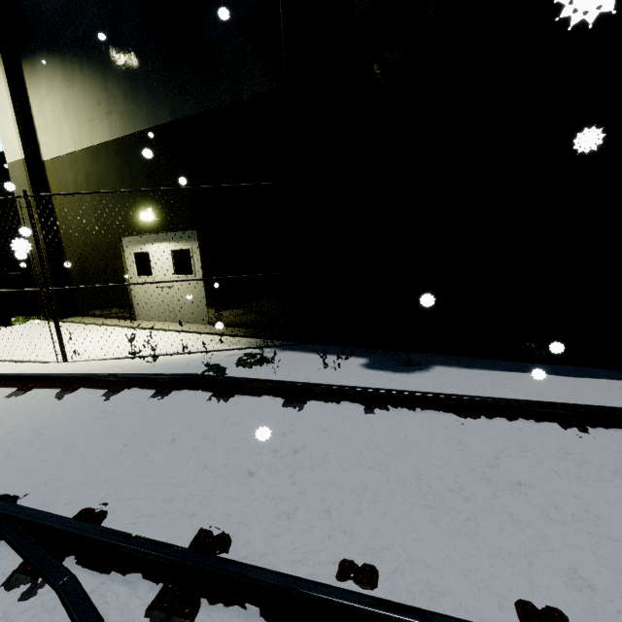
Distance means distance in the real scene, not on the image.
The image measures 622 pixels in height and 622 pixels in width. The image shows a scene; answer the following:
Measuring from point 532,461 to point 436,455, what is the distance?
701mm

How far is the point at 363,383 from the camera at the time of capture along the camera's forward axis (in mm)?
3889

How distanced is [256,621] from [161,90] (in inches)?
371

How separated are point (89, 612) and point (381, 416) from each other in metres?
2.44

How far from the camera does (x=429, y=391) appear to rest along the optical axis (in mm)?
3602

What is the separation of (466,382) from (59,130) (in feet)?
40.4

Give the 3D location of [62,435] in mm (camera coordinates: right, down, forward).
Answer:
(-2511, 1263, 3145)

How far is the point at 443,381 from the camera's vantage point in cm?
382

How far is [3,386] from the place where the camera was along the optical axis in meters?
4.49

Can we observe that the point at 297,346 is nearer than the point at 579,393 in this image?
No

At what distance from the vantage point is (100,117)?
327 inches

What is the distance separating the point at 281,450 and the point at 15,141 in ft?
41.1

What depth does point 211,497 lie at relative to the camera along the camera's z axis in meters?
2.26

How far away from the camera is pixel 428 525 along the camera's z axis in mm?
1922

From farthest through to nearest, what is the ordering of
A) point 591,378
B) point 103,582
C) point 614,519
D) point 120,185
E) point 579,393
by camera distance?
1. point 120,185
2. point 591,378
3. point 579,393
4. point 614,519
5. point 103,582

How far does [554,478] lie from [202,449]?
110 inches

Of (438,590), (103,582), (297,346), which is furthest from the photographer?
(297,346)

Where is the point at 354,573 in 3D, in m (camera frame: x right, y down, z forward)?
(0.23, 1.37, 1.62)

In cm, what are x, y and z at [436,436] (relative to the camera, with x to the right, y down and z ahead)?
(113, 113, 279)

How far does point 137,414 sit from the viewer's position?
11.4ft

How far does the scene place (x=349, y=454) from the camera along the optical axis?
2639mm

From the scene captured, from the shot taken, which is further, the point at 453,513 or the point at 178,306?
the point at 178,306
